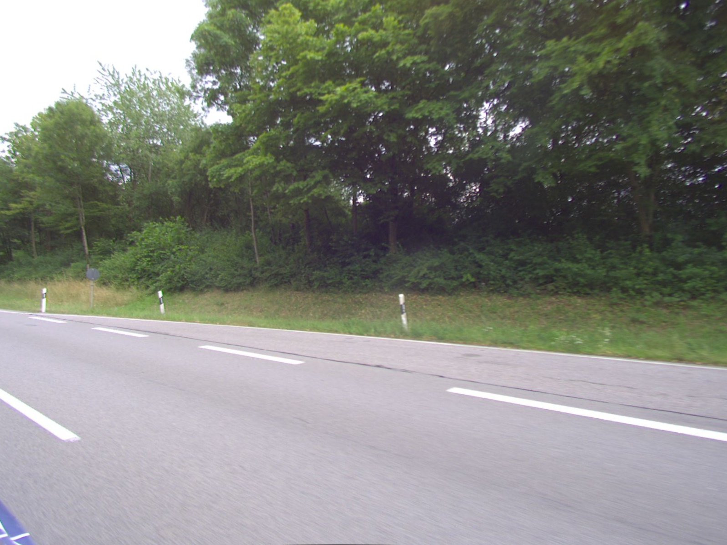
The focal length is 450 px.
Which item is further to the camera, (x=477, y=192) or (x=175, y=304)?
(x=175, y=304)

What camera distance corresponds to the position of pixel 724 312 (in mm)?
11173

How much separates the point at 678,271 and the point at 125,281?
1073 inches

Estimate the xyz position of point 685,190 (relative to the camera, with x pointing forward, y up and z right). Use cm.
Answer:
(1747, 299, 1200)

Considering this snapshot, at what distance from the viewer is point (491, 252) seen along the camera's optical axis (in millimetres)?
16740

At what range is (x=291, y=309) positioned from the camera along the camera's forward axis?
59.1ft

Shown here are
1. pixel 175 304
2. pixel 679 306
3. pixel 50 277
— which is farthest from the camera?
pixel 50 277

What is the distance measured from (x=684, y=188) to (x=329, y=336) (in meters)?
12.4

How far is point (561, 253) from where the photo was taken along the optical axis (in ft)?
49.6

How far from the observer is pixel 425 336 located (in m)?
10.7

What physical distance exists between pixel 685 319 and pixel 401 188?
33.2 feet

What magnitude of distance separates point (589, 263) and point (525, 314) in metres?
2.36

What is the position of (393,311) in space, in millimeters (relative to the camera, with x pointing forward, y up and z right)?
(15825, -1320, 1020)

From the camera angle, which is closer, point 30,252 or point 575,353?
point 575,353

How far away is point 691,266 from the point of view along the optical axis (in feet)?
41.7

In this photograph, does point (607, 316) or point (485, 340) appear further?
point (607, 316)

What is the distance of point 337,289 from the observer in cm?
1877

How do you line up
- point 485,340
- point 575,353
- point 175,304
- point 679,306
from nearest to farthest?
point 575,353
point 485,340
point 679,306
point 175,304

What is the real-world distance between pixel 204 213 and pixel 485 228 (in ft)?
76.4

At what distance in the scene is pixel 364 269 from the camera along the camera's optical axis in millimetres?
18171

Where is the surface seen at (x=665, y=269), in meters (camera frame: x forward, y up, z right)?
(12.72, 0.07, 8.19)

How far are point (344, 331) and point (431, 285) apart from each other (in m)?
5.48

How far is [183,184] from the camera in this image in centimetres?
2648
